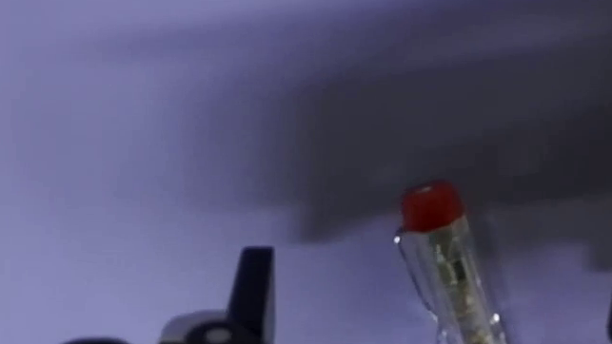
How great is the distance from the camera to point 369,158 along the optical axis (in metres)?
0.186

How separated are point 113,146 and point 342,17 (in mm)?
71

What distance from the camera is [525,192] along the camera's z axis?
7.27 inches

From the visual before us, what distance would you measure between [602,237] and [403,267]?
5.4cm

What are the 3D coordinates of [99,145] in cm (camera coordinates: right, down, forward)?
(-5.6, -0.7, 19.2)

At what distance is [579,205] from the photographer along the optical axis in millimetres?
184

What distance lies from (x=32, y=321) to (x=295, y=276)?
8.0cm

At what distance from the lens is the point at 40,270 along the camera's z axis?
0.663 feet

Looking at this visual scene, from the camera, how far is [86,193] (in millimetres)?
195

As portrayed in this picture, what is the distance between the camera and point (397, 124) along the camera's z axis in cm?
18.4

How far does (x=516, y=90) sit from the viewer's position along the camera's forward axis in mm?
179

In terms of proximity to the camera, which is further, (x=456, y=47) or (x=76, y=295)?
(x=76, y=295)

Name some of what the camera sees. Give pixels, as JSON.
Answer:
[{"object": "red-capped clear pen", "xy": [464, 308]}]

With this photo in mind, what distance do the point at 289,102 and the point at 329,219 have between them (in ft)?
0.111

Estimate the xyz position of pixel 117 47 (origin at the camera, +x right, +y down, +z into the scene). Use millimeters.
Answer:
(-49, -32, 185)

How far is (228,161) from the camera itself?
0.623ft
